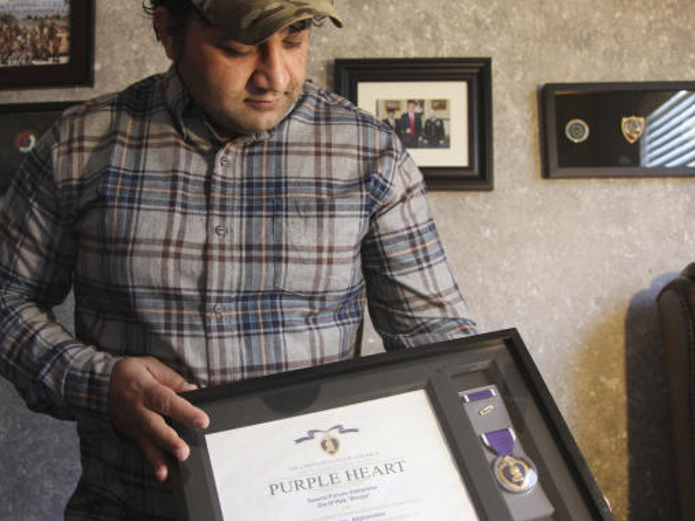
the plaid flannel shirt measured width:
52.0 cm
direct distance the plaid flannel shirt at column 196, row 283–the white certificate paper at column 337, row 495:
27.9 cm
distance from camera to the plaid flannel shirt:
100.6 cm
